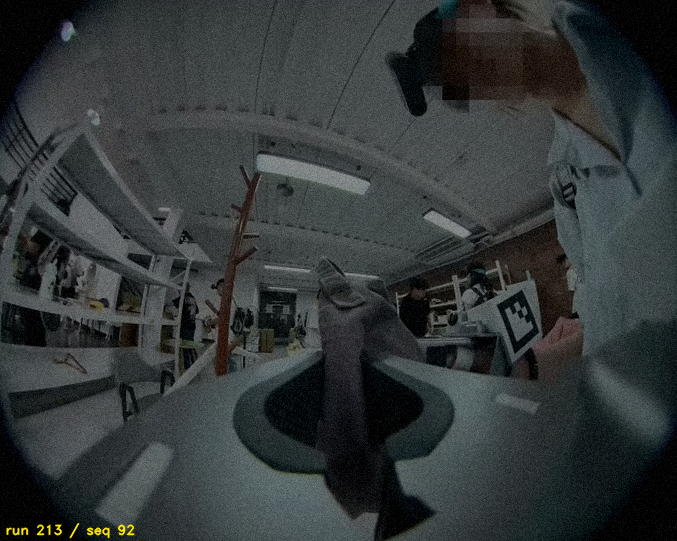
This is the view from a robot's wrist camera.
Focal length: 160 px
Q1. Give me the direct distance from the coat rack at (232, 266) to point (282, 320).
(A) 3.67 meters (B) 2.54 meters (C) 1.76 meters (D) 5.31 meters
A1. D

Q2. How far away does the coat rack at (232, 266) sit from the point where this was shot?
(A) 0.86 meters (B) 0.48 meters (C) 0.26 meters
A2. B

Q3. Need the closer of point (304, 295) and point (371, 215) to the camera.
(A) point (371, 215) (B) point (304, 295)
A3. A

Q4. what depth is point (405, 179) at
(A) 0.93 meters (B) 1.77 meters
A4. B

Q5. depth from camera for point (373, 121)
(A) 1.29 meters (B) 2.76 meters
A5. A

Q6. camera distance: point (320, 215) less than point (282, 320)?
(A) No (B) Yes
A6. B

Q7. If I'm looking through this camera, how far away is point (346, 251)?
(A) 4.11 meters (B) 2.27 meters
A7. A

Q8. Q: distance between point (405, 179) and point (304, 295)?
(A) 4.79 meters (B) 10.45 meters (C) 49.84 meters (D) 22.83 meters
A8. A

